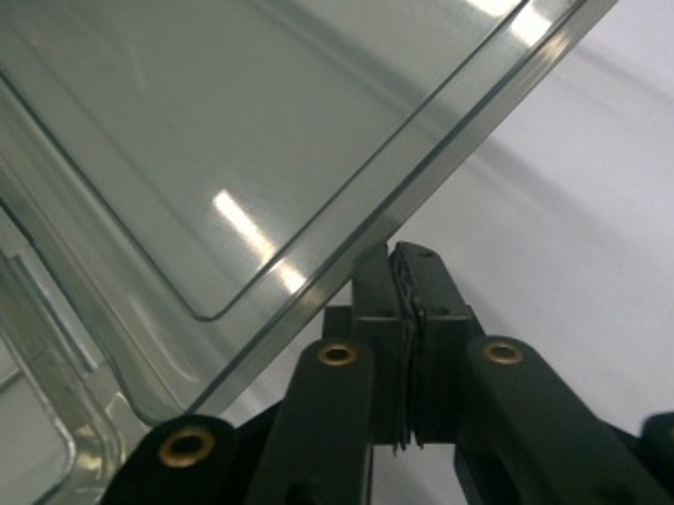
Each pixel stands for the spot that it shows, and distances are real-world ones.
(1) Measure the spot at (x=430, y=62) to the spot at (x=104, y=93), straight line. Roughly is fine.
Solution: Roughly 10 centimeters.
(2) Is the spot at (x=24, y=41) nearer to the point the photo was taken from than the spot at (x=127, y=175)?
Solution: no
(3) Which is nearer to us in this shot, the spot at (x=146, y=127) or the spot at (x=152, y=352)?
Solution: It's the spot at (x=152, y=352).
(4) The spot at (x=127, y=175) is how far from the spot at (x=24, y=41)? Roughly is fine.
Solution: It comes to 9 centimeters.
(5) How far off is the spot at (x=104, y=93) from whoever took this picture? Roughly is fine.
Solution: It's roughly 15 centimeters from the lens.
(6) Looking at this photo, what's the depth of the spot at (x=430, y=62)? Roughly is fine.
Solution: Roughly 13 centimeters.
(7) Can you tell how far the spot at (x=401, y=169) is from the camera? Roughly is fine.
Solution: Roughly 11 centimeters from the viewpoint.
